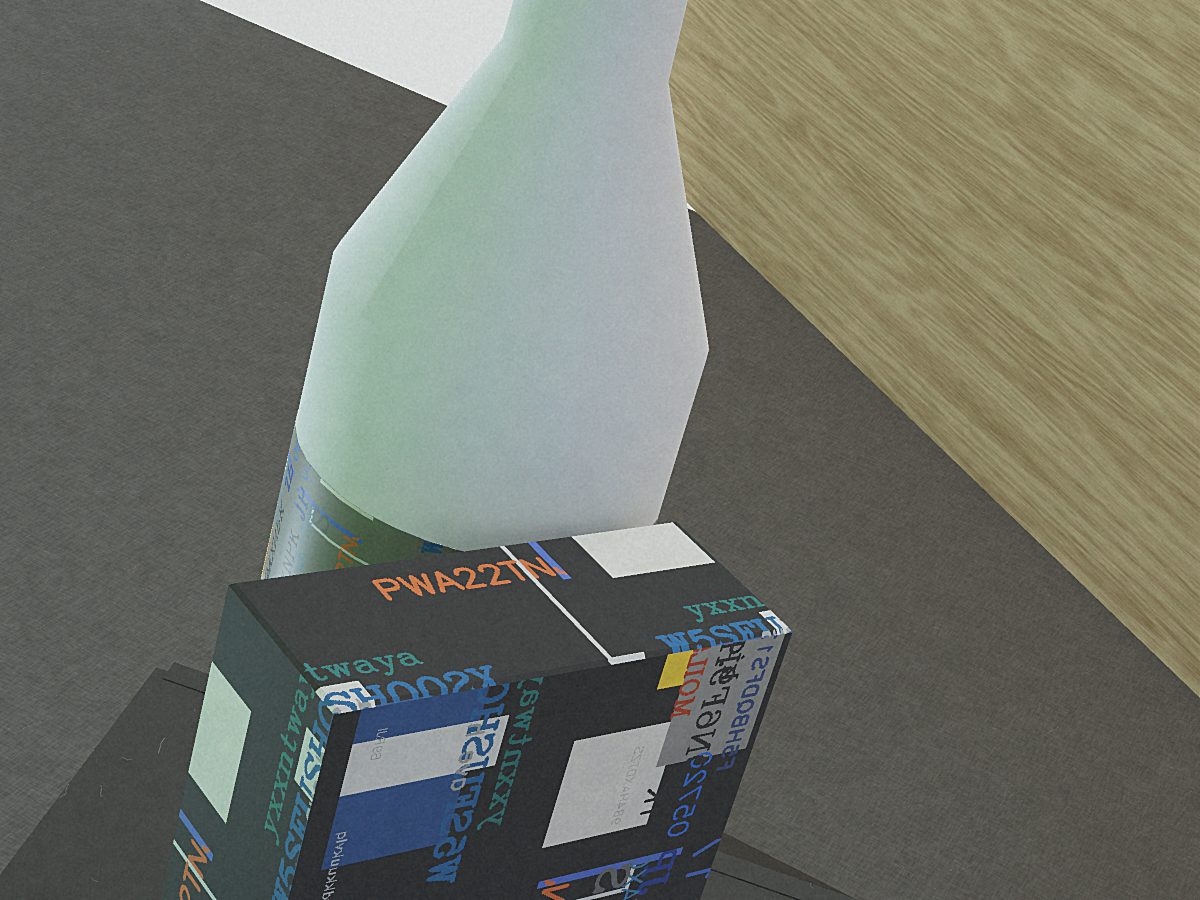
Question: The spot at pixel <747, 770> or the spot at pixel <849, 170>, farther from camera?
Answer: spot at pixel <849, 170>

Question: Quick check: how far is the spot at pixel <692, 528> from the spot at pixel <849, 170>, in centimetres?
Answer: 103

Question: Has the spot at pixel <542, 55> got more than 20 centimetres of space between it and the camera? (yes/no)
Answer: Yes

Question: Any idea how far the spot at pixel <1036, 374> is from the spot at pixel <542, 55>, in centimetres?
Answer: 389

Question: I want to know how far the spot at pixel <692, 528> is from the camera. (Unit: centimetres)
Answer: 400

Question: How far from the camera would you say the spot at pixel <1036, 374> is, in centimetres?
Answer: 426

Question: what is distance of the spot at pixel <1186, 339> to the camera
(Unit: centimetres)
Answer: 395

